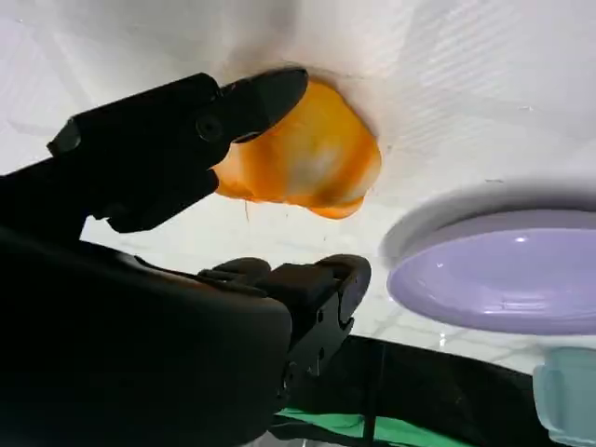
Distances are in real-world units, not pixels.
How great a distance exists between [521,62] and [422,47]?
0.041 meters

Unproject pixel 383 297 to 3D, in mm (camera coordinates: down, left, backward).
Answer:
(74, -89, -383)

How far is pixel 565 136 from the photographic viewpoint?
0.173 meters

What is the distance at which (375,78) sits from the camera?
0.165 metres

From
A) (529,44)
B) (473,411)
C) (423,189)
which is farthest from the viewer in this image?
(473,411)

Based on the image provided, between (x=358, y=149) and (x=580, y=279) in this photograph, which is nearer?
(x=358, y=149)

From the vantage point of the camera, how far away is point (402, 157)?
0.675ft

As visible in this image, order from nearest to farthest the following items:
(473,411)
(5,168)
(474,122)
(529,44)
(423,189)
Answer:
(529,44)
(474,122)
(423,189)
(5,168)
(473,411)

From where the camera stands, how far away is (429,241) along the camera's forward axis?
23.5 centimetres

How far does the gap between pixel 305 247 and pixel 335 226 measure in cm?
4.8

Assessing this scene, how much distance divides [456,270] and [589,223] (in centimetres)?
12.0

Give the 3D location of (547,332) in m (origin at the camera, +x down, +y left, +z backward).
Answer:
(0.095, -0.223, -0.324)

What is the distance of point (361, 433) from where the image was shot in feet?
2.592

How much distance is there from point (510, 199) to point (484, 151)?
0.048m

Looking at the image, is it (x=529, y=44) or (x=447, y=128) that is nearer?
(x=529, y=44)

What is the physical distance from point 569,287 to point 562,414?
20.0 centimetres

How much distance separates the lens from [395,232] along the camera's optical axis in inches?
10.75

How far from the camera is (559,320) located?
31.8 centimetres

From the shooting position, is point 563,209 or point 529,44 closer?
point 529,44

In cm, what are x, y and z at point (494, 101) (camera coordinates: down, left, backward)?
(-5.7, -8.9, -16.5)

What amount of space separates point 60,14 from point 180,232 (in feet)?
0.666

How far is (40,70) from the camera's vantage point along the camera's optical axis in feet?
0.650

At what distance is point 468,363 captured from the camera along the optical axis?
868 mm
